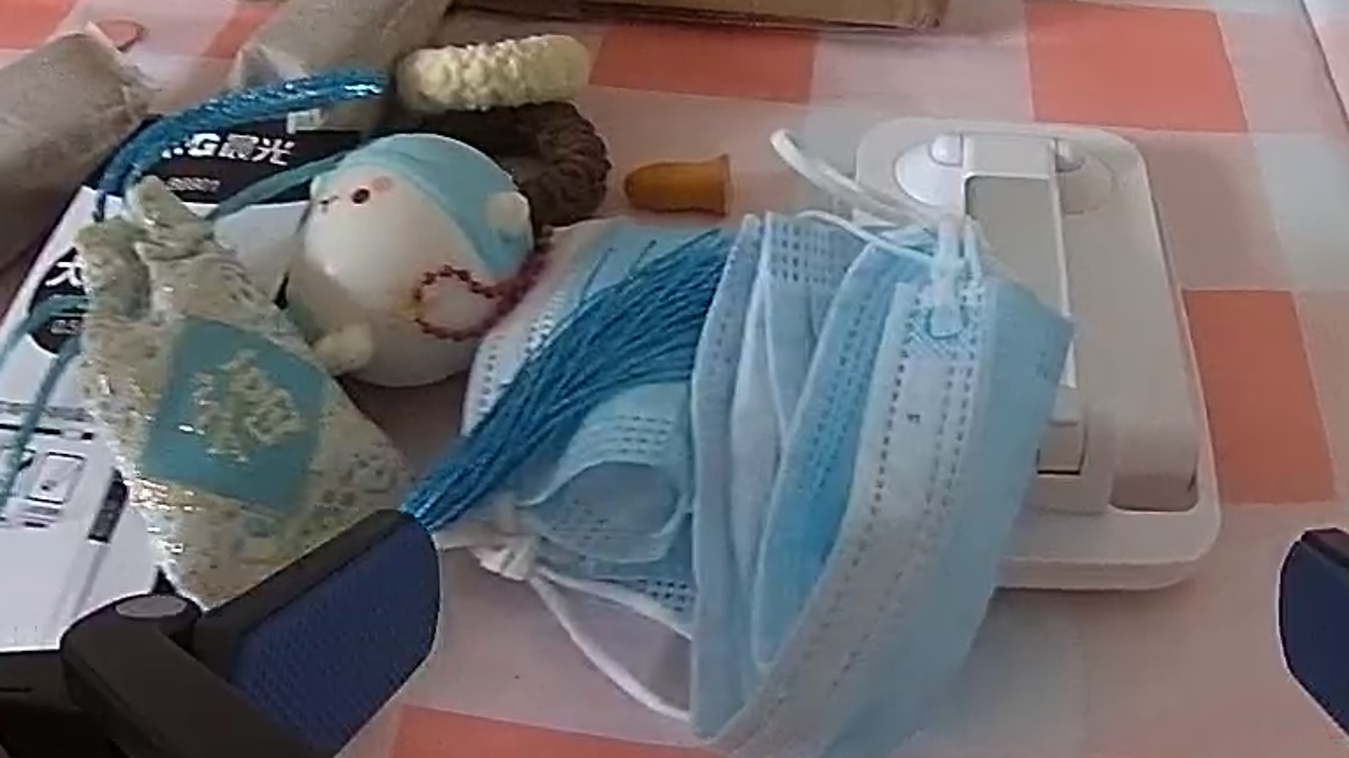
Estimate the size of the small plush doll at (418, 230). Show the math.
True span ≈ 4.8 cm
Endpoints: (372, 385), (447, 137)
Apparent span = sqrt((447 - 372)^2 + (385 - 137)^2) = 259 px
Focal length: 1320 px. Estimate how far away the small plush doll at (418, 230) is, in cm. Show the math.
Depth = focal length * true span / apparent span = 1320 * 4.8 / 259 = 24.5 cm
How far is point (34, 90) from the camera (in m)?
0.263
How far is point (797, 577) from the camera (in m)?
0.186
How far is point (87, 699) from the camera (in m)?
0.073
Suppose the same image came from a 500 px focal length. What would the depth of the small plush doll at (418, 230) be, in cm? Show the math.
Depth = focal length * true span / apparent span = 500 * 4.8 / 259 = 9.3 cm
